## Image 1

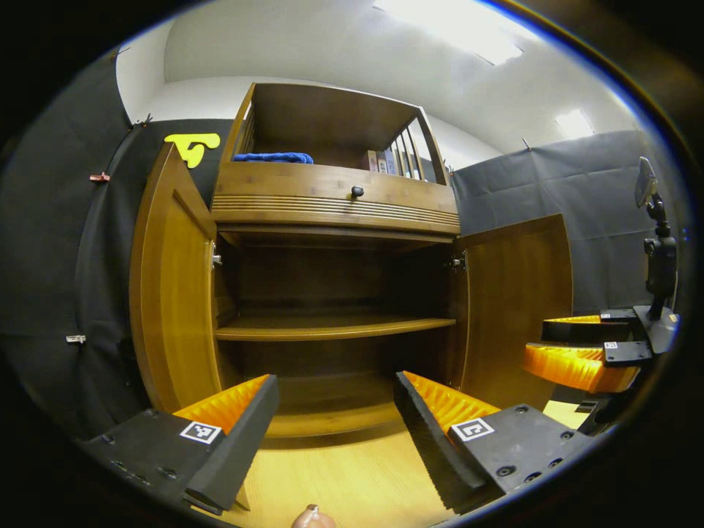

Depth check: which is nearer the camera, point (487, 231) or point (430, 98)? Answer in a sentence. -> That would be point (487, 231).
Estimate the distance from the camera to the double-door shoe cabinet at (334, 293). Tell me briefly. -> About 0.820m.
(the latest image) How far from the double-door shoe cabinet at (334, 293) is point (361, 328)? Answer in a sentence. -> That's roughly 0.348m.
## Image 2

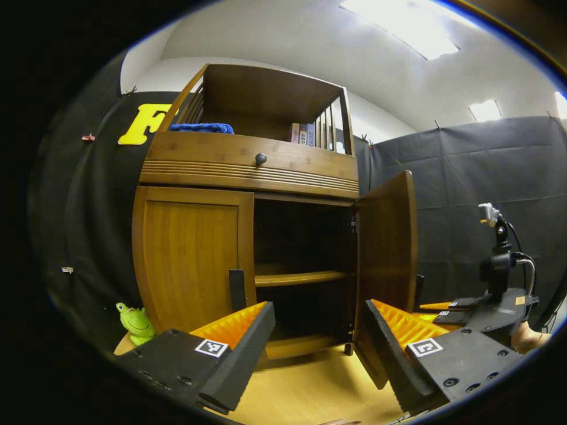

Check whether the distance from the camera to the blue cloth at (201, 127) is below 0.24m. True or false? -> False
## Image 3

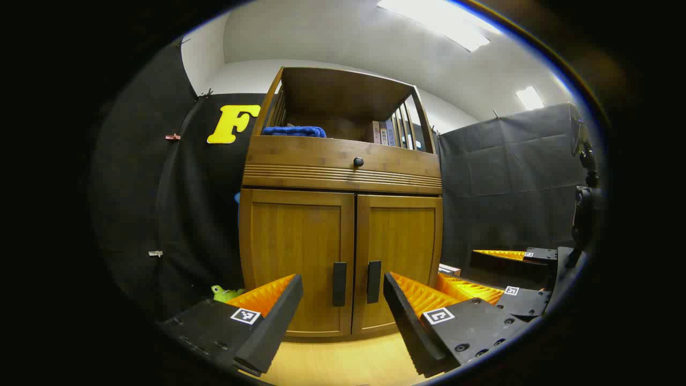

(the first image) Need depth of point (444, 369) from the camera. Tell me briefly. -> Roughly 0.549m from the viewpoint.
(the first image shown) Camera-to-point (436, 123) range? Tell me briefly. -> Roughly 1.857m.
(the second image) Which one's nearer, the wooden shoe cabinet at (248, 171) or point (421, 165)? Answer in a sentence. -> That's the wooden shoe cabinet at (248, 171).
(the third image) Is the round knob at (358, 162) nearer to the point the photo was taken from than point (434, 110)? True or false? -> True
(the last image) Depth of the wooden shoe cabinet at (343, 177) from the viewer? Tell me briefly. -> Maybe 0.428m.
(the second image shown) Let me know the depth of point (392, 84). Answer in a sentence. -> It's roughly 1.460m from the lens.
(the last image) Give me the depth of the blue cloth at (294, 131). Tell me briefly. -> Roughly 0.433m.
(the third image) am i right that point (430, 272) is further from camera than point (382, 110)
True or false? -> False
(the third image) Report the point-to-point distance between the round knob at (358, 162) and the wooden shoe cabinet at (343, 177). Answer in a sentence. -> I'd say 0.061m.
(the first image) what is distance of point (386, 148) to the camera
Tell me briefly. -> 0.907m from the camera.
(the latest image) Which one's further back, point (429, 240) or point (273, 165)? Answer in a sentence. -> The more distant is point (429, 240).
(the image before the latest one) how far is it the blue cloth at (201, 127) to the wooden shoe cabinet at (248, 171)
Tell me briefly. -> roughly 0.218m
